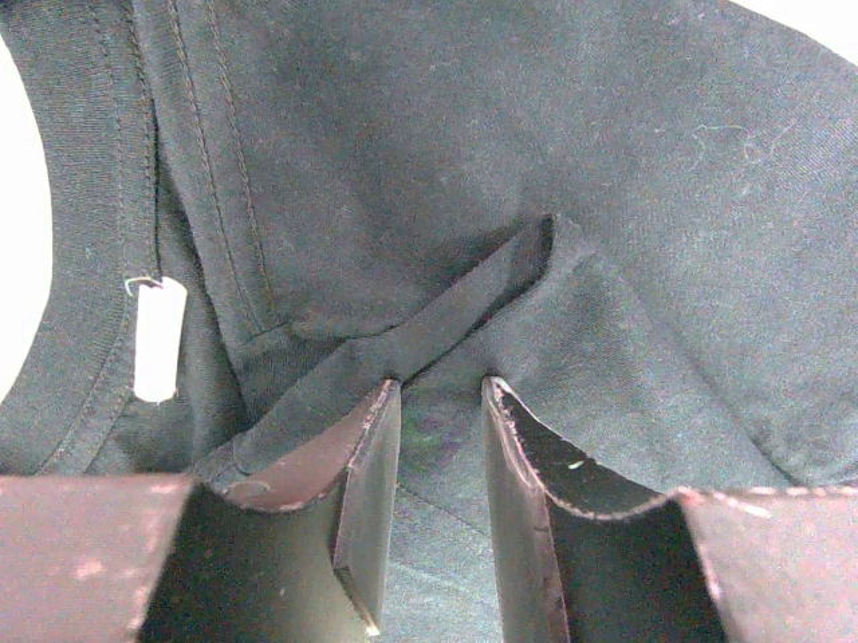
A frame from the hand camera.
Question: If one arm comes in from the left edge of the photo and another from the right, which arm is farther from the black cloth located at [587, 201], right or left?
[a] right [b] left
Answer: b

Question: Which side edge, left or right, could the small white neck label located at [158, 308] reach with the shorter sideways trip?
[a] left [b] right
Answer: a

